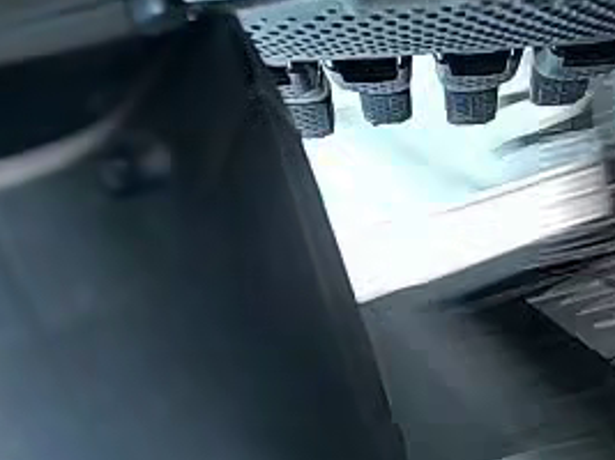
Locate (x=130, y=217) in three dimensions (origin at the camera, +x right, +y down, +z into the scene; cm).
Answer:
(-1.3, -0.1, 5.6)

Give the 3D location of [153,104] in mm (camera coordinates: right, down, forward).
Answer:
(-11, -9, 55)

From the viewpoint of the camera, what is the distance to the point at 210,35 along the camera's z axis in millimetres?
59

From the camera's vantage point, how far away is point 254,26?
0.088 m

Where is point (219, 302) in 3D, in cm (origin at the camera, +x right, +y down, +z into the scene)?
(-0.7, 0.6, 6.0)

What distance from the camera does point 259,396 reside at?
0.062 m

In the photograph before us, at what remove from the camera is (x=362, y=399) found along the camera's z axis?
0.229 feet

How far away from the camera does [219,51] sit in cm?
6.0

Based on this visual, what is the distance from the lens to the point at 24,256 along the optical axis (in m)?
0.055

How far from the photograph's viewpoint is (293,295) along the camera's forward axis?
0.206 feet

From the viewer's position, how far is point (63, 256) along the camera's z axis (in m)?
0.056

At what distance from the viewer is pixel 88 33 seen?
5.6cm
